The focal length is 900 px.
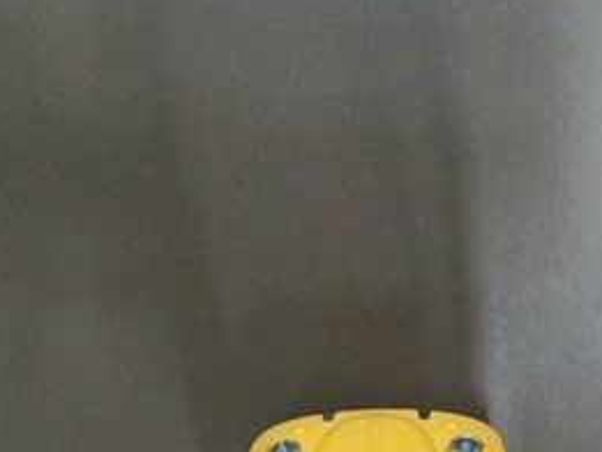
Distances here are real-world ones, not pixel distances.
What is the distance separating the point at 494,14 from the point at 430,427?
0.072m

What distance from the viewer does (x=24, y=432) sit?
0.564 ft

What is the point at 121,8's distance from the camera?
0.166 metres

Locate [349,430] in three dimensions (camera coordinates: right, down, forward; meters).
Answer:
(0.008, 0.032, 0.138)

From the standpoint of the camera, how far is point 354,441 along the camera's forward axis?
0.447ft

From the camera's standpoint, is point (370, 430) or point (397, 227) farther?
point (397, 227)

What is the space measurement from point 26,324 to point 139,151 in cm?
3.8

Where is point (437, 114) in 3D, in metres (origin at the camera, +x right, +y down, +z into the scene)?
(0.024, -0.019, 0.159)

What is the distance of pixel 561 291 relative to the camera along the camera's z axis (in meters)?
0.157

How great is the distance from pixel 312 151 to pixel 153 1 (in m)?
0.037

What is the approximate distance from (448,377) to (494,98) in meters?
0.051

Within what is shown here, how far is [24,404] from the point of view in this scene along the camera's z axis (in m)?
0.172

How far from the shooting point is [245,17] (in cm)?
16.3

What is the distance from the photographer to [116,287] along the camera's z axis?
0.169 meters

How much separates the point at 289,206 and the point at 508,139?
0.041m

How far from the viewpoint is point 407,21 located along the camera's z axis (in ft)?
0.523

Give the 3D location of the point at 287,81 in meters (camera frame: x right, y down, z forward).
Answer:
(-0.002, -0.025, 0.163)

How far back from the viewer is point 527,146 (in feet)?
0.516

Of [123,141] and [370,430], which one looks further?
[123,141]

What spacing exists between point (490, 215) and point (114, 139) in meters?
0.068

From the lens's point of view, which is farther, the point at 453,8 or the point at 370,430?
the point at 453,8
